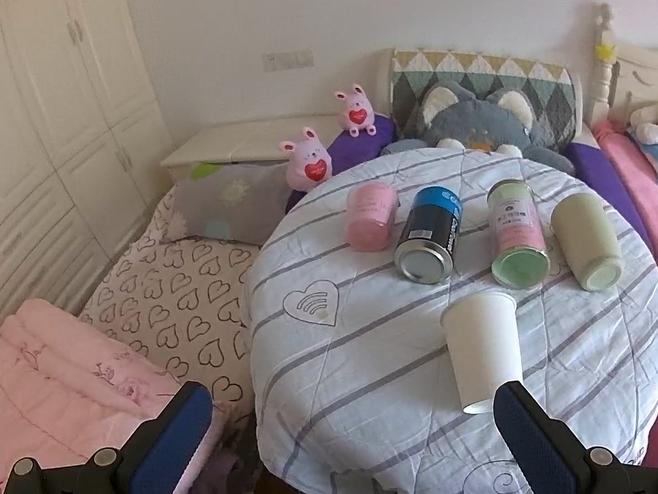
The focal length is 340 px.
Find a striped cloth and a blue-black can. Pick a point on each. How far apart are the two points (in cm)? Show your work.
Striped cloth: pixel (358, 365), depth ≈ 31.9 cm
Blue-black can: pixel (430, 243), depth ≈ 33.8 cm
Gap in the image plane ≈ 13.9 cm
Depth gap = 33.8 - 31.9 = 1.9 cm
Total distance = √(gap in the image plane² + depth gap²) = √(13.9² + 1.9²) = 14.0 cm
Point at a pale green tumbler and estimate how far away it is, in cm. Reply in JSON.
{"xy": [588, 243], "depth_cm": 31.4}
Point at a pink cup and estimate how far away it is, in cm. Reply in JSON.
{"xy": [372, 216], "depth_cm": 39.0}
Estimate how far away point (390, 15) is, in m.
1.012
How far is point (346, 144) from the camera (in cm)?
97.1
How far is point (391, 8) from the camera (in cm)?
98.5
